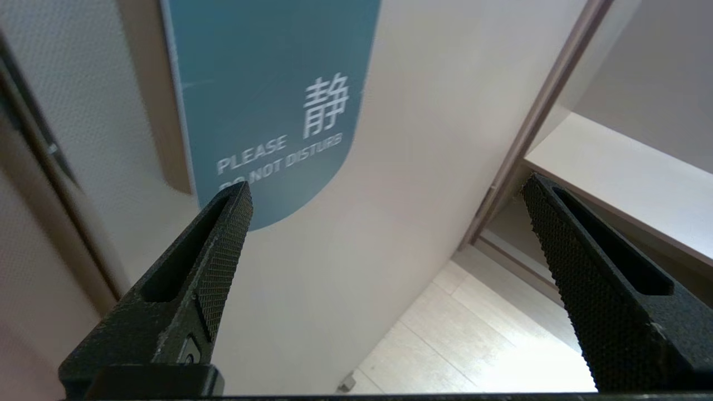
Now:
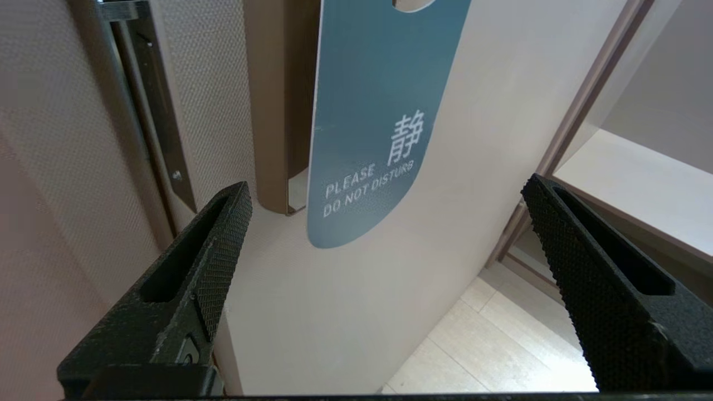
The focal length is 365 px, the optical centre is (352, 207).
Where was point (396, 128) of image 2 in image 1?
[309, 94]
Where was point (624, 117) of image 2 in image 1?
[595, 101]
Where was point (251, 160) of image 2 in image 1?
[149, 132]
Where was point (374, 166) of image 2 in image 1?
[285, 138]
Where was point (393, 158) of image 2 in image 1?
[311, 129]
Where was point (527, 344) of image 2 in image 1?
[497, 325]
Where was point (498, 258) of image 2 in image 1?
[470, 241]
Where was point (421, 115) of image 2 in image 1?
[343, 79]
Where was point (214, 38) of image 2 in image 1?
out of view
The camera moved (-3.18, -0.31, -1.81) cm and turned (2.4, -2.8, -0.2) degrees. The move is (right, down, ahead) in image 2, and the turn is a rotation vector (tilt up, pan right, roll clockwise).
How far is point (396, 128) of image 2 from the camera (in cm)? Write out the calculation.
Same point in image 1: (309, 94)
Lens distortion: small
Corrected for the turn = (309, 94) rotated by (-2.4, 2.8, 0.2) degrees = (328, 111)
Parallax in x = 328 - 396 = -68 px
Pixels from centre = 328 - 352 = -24 px
Depth = (focal length * move right - pixels from centre * move ahead) / parallax = (365 * (-3.18) - (-24) * (-1.81)) / (-68) = (-1160.7 - 43.44) / (-68) = -1204.14 / (-68) = 17.7 cm
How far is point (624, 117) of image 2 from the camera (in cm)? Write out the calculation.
Same point in image 1: (595, 101)
Lens distortion: small
Corrected for the turn = (595, 101) rotated by (-2.4, 2.8, 0.2) degrees = (619, 115)
Parallax in x = 619 - 624 = -5 px, too small to triangulate
Estimated depth: about 116.8 cm
